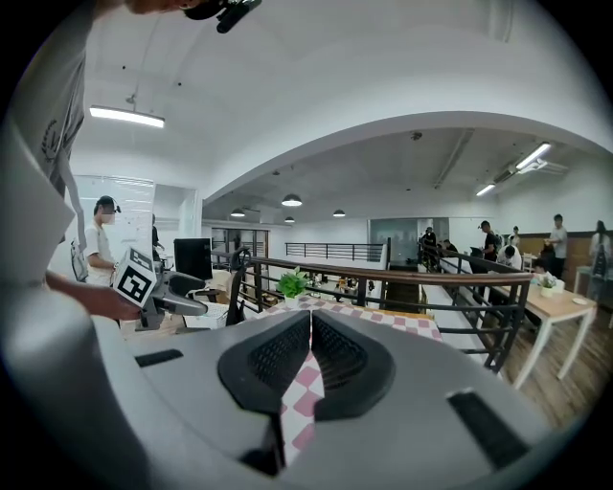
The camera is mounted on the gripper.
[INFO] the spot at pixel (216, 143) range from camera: 270 cm
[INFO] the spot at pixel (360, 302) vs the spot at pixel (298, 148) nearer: The spot at pixel (360, 302)
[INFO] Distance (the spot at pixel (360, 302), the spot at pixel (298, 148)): 155 cm
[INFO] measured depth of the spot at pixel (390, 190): 538 cm
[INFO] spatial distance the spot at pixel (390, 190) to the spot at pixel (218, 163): 594 cm
